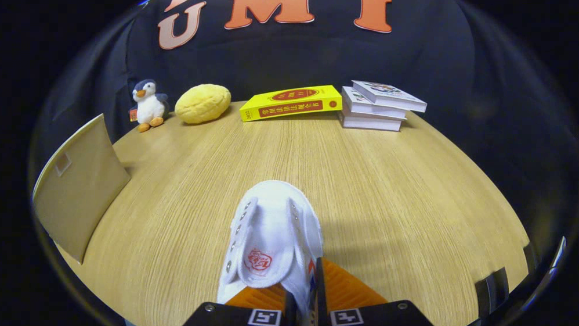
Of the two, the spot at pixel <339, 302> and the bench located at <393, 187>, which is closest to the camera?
The spot at pixel <339, 302>.
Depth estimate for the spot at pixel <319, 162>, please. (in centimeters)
~32.4 cm.
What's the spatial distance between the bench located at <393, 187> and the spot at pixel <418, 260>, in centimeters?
~13.9 cm.
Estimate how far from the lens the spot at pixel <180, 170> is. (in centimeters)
~32.7 cm.
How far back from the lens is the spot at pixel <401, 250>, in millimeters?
~172 mm.
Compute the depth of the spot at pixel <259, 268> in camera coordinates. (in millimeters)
~107 mm.
